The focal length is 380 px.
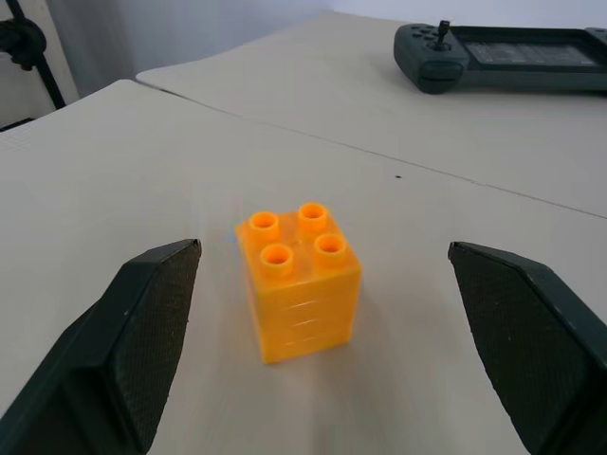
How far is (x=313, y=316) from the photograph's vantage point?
11.9 centimetres

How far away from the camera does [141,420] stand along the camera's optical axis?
64 mm

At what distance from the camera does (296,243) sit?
123mm

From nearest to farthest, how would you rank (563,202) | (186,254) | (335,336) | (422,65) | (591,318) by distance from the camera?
(591,318) → (186,254) → (335,336) → (563,202) → (422,65)

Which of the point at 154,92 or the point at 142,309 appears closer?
the point at 142,309

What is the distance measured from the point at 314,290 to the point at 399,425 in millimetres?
48

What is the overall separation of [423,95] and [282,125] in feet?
0.46

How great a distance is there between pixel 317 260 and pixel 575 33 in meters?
0.41

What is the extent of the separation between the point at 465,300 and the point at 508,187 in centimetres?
14.9

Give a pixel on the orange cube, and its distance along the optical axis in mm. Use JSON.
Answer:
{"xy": [301, 281], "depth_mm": 109}

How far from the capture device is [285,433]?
11.0 centimetres

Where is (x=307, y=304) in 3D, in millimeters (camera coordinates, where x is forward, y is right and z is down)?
(115, 1, 23)

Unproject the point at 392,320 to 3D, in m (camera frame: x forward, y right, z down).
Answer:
(0.138, 0.033, 0.034)

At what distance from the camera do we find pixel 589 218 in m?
0.19

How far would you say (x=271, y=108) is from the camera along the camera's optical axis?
29.8cm

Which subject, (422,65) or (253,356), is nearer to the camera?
(253,356)

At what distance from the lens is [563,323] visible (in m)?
0.06

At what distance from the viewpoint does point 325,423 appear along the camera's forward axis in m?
0.11
